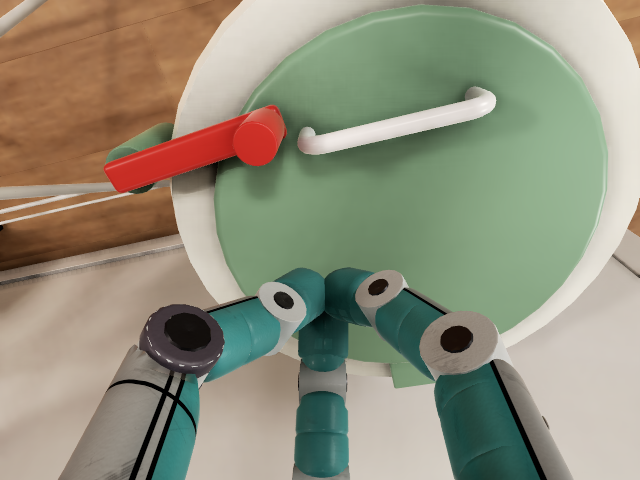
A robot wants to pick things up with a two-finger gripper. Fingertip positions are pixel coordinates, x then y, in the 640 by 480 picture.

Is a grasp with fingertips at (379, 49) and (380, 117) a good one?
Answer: No

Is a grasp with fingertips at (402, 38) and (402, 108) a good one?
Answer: No

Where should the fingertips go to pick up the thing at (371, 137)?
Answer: [[385, 89], [394, 146]]

